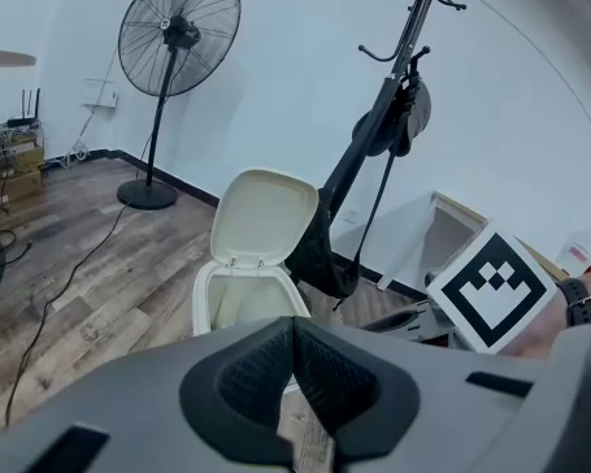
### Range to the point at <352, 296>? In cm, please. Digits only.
119.4

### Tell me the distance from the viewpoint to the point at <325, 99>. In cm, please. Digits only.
99.8

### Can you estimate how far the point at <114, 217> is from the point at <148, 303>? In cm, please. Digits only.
64.0

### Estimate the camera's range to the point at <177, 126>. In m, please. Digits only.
1.210

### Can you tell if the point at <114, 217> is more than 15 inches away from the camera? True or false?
true

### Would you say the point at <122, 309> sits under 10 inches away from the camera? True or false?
false

